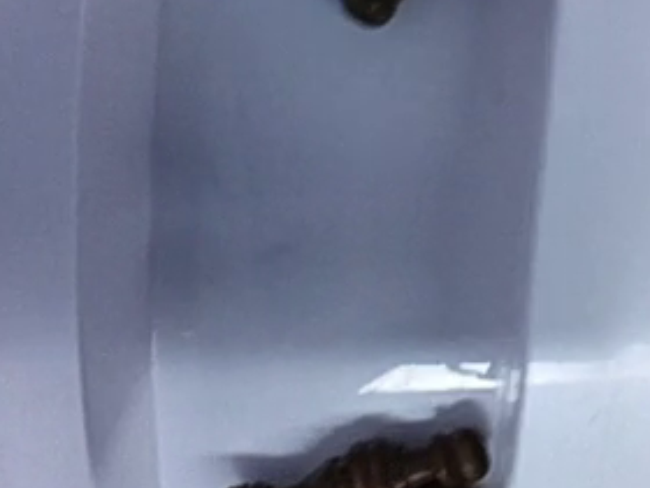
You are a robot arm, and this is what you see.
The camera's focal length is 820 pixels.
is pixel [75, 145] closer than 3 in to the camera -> no
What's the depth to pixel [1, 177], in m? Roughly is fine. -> approximately 0.18 m
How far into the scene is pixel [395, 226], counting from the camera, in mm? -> approximately 163 mm
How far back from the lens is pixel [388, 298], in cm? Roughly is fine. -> approximately 17 cm
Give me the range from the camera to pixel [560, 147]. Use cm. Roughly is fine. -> approximately 15 cm
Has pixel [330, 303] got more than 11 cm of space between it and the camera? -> yes
